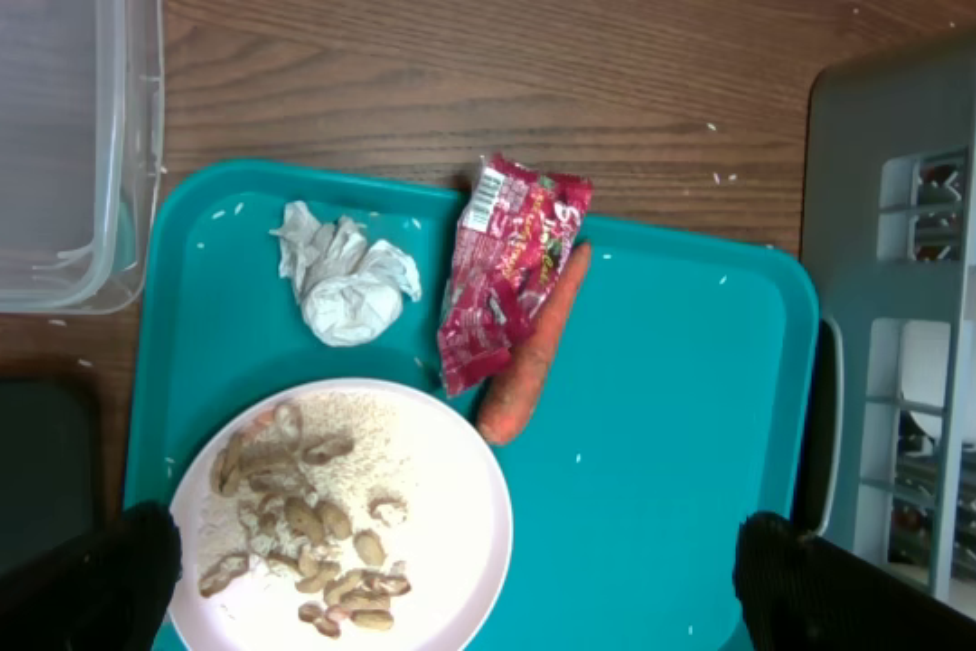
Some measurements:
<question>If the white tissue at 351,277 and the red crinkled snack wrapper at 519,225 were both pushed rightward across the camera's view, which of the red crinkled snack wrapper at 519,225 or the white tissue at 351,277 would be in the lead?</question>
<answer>the red crinkled snack wrapper</answer>
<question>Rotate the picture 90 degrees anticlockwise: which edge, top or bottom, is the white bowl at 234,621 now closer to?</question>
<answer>bottom</answer>
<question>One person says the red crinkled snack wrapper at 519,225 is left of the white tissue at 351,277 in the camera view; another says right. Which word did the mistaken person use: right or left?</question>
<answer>left</answer>
